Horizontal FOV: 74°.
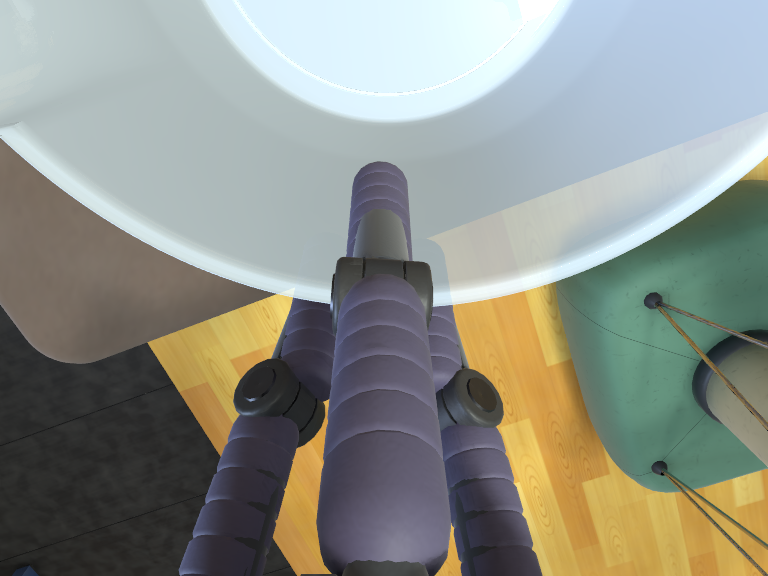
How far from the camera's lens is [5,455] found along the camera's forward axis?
1.12 meters

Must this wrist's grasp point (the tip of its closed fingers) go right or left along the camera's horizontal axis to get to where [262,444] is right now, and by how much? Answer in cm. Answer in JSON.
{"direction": "left", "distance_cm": 2.1}

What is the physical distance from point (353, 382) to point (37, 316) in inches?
8.24

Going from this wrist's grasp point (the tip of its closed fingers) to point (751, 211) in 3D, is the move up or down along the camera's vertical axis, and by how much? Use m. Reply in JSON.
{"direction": "up", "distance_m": 0.113}

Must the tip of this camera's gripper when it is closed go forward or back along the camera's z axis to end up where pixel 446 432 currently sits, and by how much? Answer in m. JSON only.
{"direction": "back", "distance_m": 0.026}

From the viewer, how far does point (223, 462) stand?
9.6 centimetres

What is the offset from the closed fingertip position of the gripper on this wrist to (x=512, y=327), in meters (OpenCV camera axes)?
(0.264, 0.088, 0.902)

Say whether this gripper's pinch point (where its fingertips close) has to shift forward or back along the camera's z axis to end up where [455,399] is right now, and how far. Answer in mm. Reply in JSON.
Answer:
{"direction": "back", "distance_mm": 28}

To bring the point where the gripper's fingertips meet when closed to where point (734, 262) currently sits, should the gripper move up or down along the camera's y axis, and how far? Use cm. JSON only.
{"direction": "up", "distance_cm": 3.1}

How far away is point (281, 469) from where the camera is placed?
3.81 inches

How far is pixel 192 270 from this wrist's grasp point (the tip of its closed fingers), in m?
0.11

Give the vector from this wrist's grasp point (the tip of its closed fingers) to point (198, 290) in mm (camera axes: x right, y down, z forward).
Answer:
(-75, 9, 81)

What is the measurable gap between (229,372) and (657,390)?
2.656 ft

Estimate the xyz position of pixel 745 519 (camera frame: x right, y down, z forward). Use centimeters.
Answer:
(89.4, 57.3, 125.5)

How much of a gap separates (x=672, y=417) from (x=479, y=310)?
1.260 feet

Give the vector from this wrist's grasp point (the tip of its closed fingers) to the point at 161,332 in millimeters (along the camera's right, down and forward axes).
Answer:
(-94, 27, 89)

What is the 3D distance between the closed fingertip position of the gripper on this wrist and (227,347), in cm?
96.3

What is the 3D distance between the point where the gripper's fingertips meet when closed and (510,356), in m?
0.98

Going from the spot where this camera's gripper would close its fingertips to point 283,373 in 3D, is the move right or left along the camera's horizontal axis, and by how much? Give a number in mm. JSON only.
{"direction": "left", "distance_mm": 18}

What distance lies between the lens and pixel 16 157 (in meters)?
0.19
